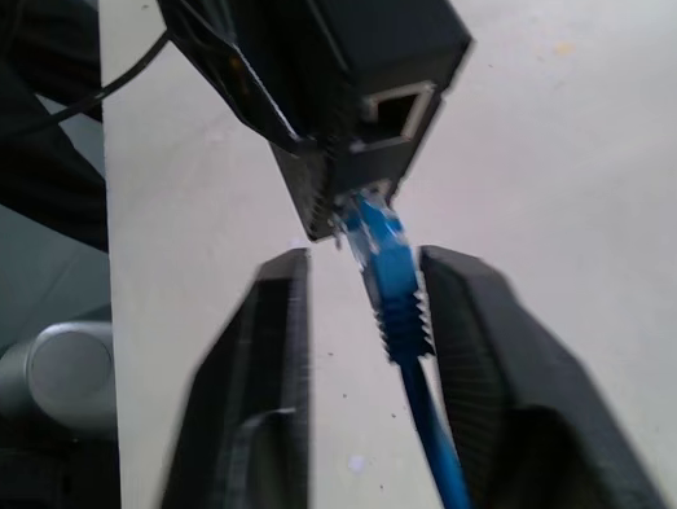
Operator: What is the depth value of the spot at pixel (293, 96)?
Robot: 8cm
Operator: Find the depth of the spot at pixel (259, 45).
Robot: 8cm
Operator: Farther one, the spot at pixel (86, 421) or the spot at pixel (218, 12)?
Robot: the spot at pixel (86, 421)
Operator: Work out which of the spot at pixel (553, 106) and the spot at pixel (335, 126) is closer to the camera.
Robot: the spot at pixel (335, 126)
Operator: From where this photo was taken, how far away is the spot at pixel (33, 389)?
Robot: 34cm
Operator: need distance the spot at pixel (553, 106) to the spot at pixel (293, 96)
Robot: 19cm
